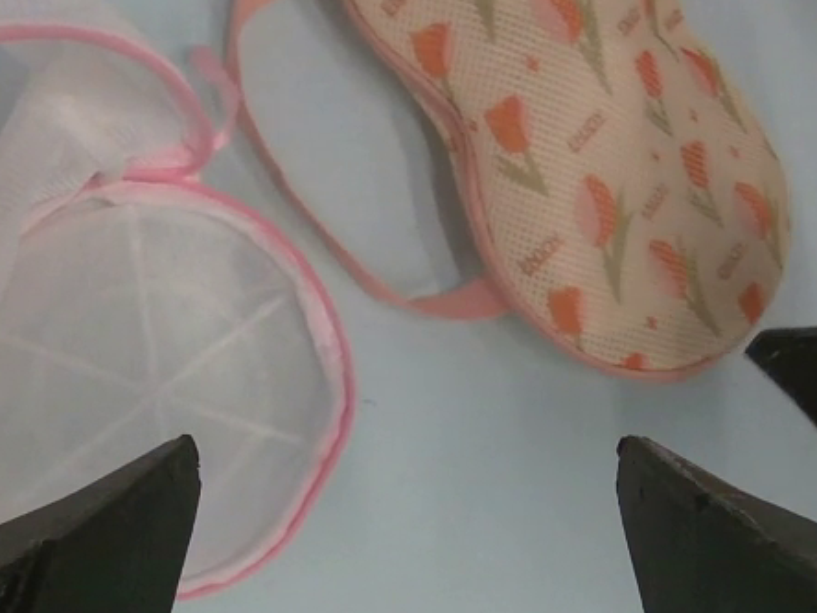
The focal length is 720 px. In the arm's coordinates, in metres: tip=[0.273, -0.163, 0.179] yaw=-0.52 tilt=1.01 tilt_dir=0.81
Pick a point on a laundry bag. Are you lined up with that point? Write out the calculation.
Laundry bag: pixel (45, 304)
Spot straight below the gripper: (277, 449)
Error right in the picture ≈ -0.088 m
Error up in the picture ≈ 0.055 m
Picture right, in the arm's axes = (cos(yaw), sin(yaw)) = (cos(-0.52), sin(-0.52)) = (0.868, -0.497)
Picture up, in the arm's axes = (-sin(yaw), cos(yaw)) = (0.497, 0.868)
Move = error right × picture right + error up × picture up = -0.088 × (0.868, -0.497) + 0.055 × (0.497, 0.868) = (-0.049, 0.091) m
New position = tip + move = (0.273, -0.163) + (-0.049, 0.091) = (0.224, -0.072) m
Length of the move = √((-0.049)² + 0.091²) = 0.103 m
Lined up (within 0.02 m)? 0.103 ≥ 0.02, so no
